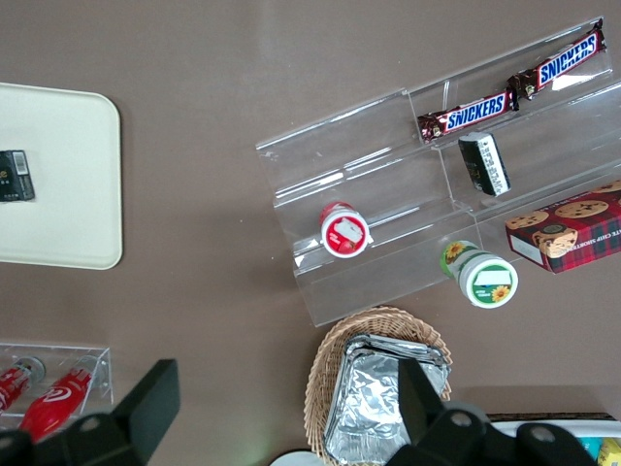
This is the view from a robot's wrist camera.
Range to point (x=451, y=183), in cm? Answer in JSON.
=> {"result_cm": 58.1}
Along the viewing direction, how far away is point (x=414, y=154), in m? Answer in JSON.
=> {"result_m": 0.567}
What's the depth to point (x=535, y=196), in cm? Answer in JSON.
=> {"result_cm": 55.6}
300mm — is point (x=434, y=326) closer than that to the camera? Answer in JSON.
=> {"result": false}
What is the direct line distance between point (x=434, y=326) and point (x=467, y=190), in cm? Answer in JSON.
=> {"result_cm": 22.9}
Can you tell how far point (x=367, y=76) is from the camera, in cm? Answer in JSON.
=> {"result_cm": 54.1}
